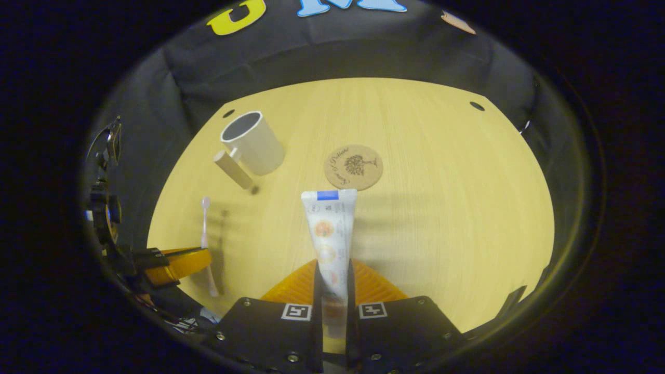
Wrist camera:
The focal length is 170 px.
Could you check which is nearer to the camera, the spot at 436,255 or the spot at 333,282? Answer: Between the spot at 436,255 and the spot at 333,282, the one more in the foreground is the spot at 333,282.
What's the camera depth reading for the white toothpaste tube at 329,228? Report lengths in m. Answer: The white toothpaste tube at 329,228 sits 0.115 m from the camera.
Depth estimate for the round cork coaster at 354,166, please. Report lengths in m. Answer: Relative to the camera, the round cork coaster at 354,166 sits at a depth of 0.273 m.
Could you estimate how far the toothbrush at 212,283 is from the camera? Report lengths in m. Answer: From the lens, the toothbrush at 212,283 is about 0.164 m away.
